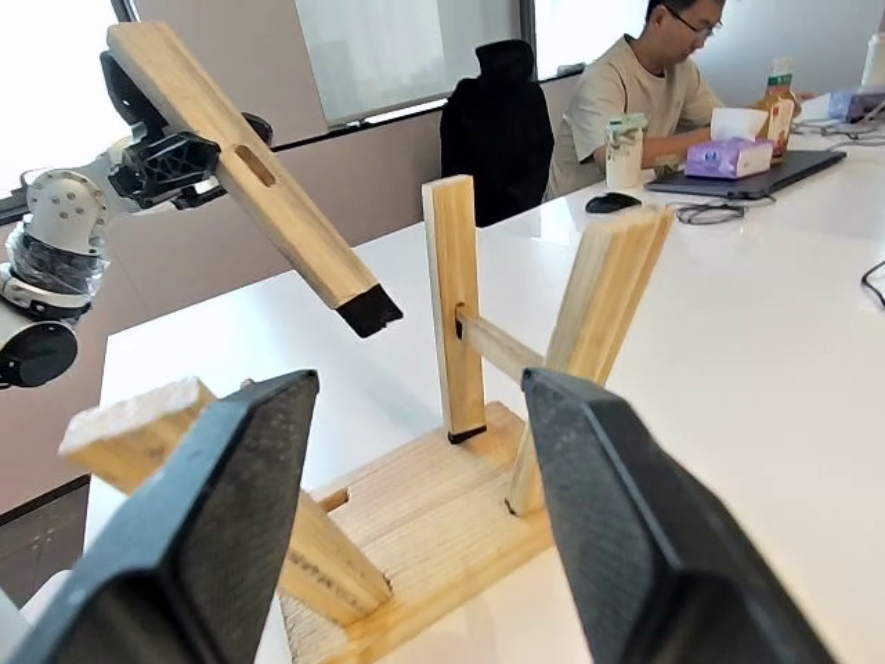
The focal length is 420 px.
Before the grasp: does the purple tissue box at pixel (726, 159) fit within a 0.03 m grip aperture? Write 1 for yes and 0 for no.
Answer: 0
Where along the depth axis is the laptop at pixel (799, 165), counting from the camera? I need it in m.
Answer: 0.801
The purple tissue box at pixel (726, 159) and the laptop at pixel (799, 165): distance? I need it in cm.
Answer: 13.8
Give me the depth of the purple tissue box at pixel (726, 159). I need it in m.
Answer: 0.813
